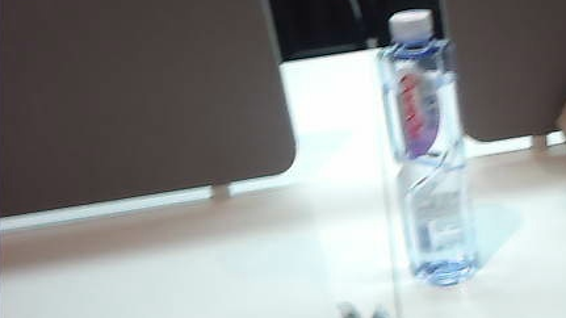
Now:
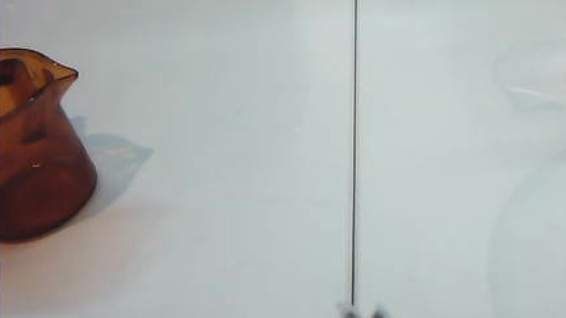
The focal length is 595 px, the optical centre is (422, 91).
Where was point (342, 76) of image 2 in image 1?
out of view
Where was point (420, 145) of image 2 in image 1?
out of view
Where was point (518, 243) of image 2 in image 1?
out of view
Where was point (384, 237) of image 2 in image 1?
out of view
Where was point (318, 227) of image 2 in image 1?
out of view
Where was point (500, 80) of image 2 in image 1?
out of view
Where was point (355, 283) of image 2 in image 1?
out of view
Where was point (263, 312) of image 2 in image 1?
out of view
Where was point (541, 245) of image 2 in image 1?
out of view
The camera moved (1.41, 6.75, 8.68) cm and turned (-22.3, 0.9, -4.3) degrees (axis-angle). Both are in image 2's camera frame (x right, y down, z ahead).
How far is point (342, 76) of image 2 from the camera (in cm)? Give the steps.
Same point in image 1: out of view, so can't triangulate
Estimated depth ≈ 33.0 cm
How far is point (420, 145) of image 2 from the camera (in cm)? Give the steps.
Same point in image 1: out of view, so can't triangulate
Estimated depth ≈ 28.5 cm
